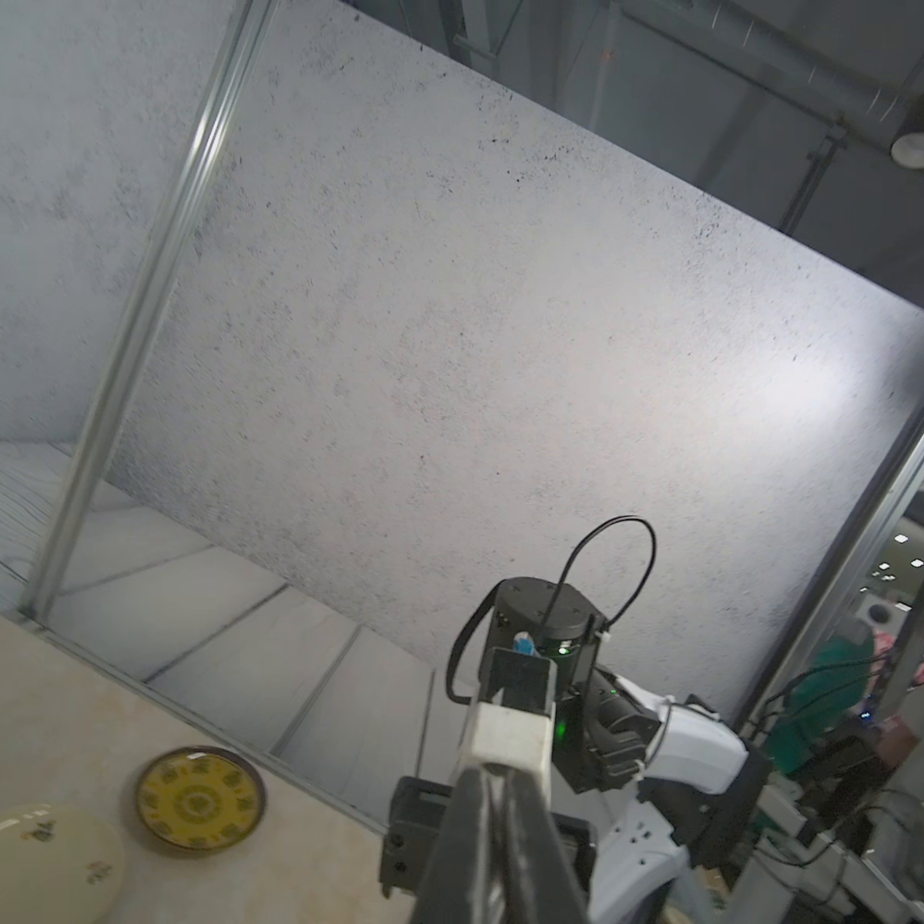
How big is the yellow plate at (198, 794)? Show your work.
Physical span ≈ 12.2 cm
Edges: (191, 850), (209, 747)
Span in pixels = sqrt((209 - 191)^2 + (850 - 747)^2) = 105 px
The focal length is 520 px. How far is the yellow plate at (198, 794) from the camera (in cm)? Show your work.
Distance = focal length * physical span / span in pixels = 520 * 12.2 / 105 = 60.4 cm
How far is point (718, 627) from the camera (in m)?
0.73
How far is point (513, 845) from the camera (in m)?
0.07
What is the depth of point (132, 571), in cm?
78.7
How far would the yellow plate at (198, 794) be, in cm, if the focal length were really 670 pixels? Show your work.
Distance = focal length * physical span / span in pixels = 670 * 12.2 / 105 = 77.8 cm
